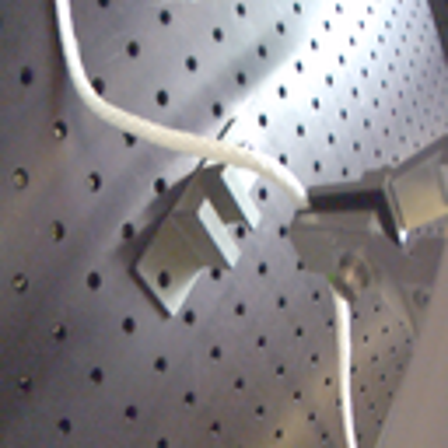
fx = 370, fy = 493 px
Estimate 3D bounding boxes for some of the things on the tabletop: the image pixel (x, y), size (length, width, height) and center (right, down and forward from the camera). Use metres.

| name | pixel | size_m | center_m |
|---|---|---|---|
| gray metal bracket | [194, 236] | [0.072, 0.030, 0.029] | [-0.009, 0.000, 0.184] |

